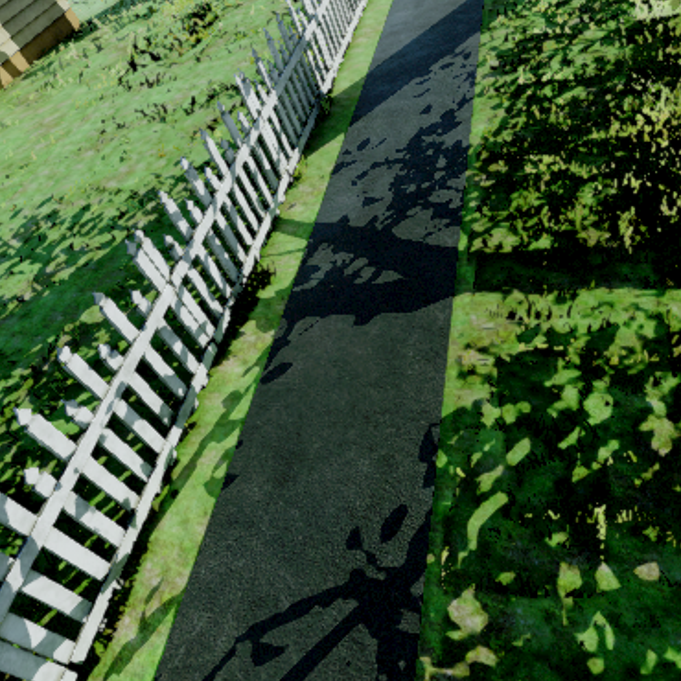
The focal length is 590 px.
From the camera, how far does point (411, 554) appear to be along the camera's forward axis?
2895 millimetres

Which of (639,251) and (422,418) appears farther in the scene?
(639,251)

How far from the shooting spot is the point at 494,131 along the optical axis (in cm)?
493

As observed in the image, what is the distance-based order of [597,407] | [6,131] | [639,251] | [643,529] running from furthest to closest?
[6,131]
[639,251]
[597,407]
[643,529]

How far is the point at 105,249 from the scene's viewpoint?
561 centimetres

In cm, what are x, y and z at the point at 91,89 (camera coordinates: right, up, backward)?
(-401, 407, -915)

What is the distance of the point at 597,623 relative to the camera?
8.21 feet

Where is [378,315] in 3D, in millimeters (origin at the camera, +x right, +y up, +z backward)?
(253, 186, -3969)

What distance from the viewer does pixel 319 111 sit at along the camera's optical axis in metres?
6.13

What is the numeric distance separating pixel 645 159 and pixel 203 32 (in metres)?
7.67

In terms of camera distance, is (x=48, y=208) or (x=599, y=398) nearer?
(x=599, y=398)

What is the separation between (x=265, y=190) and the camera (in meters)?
4.97

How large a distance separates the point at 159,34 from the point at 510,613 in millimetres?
10425

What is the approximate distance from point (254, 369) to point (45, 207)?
423 cm

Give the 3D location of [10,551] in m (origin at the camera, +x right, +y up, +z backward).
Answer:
(-1.99, -1.25, -3.66)

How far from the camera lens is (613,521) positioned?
2719 millimetres

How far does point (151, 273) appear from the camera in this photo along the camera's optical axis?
3593mm

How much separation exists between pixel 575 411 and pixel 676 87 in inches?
124

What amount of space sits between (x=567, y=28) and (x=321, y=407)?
4.64 metres

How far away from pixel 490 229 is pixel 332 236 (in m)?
1.26

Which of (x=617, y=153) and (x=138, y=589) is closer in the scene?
(x=138, y=589)

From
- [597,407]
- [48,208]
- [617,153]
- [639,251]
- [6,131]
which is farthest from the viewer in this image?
[6,131]

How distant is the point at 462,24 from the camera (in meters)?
6.45
